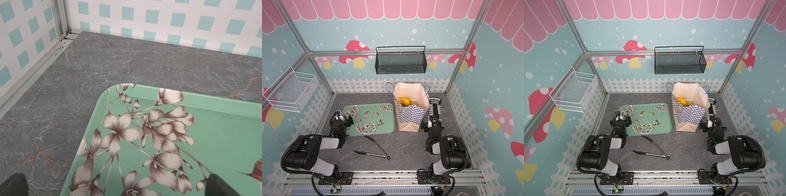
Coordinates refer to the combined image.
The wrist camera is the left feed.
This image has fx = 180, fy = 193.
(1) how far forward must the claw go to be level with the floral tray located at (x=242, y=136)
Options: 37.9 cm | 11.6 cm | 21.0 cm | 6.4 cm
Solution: 11.6 cm
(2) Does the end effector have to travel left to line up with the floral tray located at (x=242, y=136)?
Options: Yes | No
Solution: No
